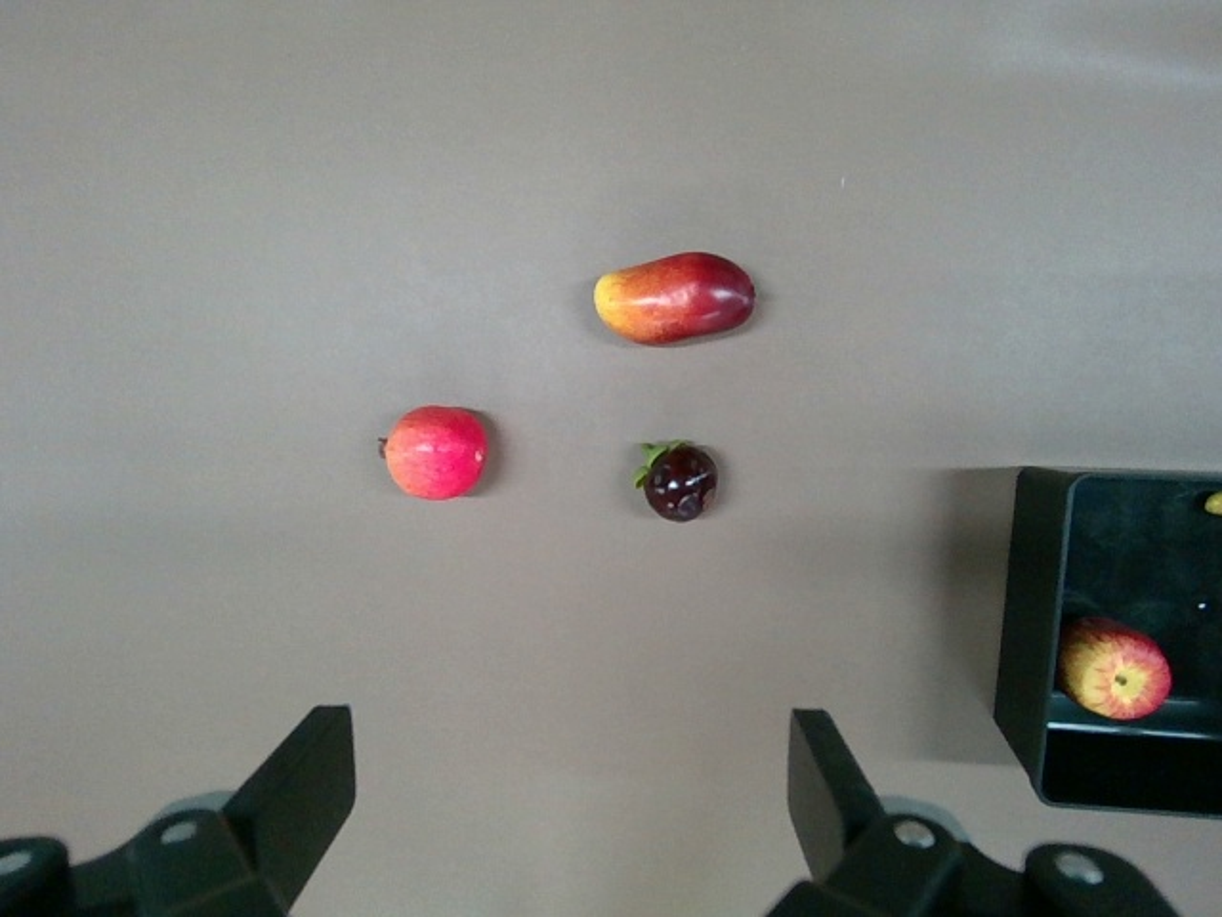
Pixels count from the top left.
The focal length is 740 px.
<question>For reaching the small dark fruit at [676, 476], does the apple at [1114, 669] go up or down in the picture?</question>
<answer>Up.</answer>
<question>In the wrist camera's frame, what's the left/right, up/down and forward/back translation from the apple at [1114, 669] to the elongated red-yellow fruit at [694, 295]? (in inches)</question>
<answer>Left: 12.2 inches; up: 10.9 inches; forward: 0.2 inches.</answer>
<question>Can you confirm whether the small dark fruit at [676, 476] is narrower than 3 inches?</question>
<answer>Yep.</answer>
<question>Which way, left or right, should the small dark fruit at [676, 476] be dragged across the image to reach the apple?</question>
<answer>Right.</answer>
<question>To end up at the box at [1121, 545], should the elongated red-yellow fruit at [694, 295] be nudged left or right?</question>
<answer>Right.</answer>
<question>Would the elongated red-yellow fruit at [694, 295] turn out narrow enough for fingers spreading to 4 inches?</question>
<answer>Yep.</answer>
